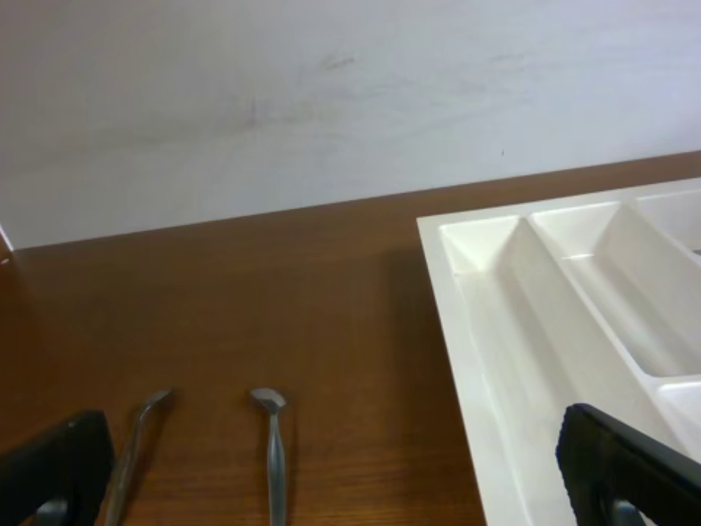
<question>To narrow the gap between the thin metal utensil at [156, 395] and the shiny metal spoon at [267, 396] by nudging only the shiny metal spoon at [267, 396], which side of the shiny metal spoon at [267, 396] do you touch, right or left, in the camera's view? Return JSON.</question>
<answer>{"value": "right"}</answer>
<question>If x runs from the photo's left edge rightward, is the thin metal utensil at [156, 395]'s x minus the shiny metal spoon at [267, 396]'s x negative? Return JSON.</question>
<answer>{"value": "yes"}</answer>
